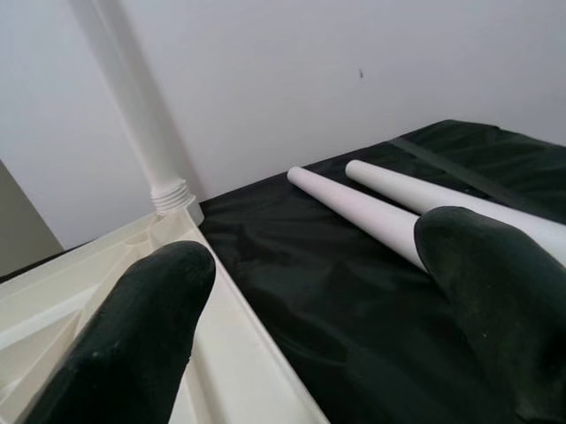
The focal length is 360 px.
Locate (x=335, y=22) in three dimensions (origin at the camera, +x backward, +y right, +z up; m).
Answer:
(-0.467, 0.068, 0.244)

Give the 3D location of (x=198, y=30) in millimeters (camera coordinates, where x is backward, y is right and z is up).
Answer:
(-464, -111, 233)

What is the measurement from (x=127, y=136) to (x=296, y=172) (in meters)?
0.232

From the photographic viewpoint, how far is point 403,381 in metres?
0.192

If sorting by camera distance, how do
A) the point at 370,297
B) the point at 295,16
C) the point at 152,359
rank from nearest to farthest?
the point at 152,359 < the point at 370,297 < the point at 295,16

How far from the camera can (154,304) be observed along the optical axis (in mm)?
69

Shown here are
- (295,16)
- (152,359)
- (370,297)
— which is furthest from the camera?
(295,16)

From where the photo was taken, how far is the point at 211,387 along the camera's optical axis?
20.0cm

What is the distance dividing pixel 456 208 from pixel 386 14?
0.458 meters

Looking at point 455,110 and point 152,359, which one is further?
point 455,110

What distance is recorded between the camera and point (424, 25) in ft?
1.542

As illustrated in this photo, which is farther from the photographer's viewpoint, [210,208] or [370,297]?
[210,208]

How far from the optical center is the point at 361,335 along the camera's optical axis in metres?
0.234

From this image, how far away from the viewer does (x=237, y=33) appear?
0.468 meters

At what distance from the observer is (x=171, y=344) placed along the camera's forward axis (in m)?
0.074

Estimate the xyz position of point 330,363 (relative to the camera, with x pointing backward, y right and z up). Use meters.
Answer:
(-0.218, 0.029, -0.095)

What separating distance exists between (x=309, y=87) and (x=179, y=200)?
0.792 feet

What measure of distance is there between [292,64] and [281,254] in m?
0.274

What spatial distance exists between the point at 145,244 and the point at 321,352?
0.304 meters

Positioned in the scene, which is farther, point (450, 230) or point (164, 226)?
point (164, 226)

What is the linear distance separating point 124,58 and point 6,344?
1.151 ft

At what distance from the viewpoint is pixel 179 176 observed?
526 mm

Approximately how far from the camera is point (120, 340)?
60mm
